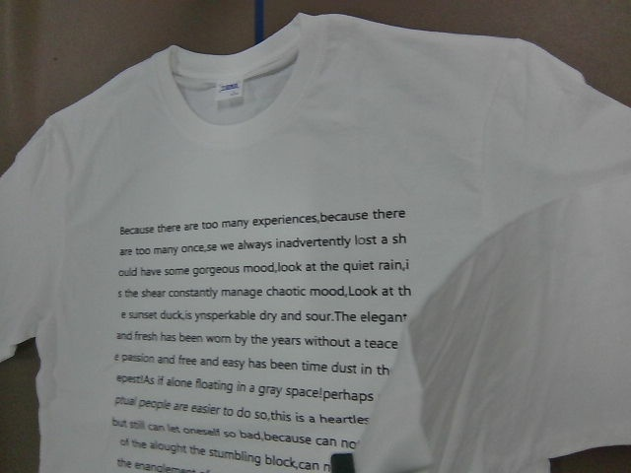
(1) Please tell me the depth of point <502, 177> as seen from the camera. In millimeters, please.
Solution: 378 millimeters.
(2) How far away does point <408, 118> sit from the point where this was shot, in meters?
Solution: 0.408 meters.
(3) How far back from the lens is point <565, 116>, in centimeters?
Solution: 36.6 centimeters.
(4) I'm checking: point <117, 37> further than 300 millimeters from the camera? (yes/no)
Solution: Yes.
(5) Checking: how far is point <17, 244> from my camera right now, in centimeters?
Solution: 55.4 centimeters.
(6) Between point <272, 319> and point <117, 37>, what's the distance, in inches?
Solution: 14.7 inches.
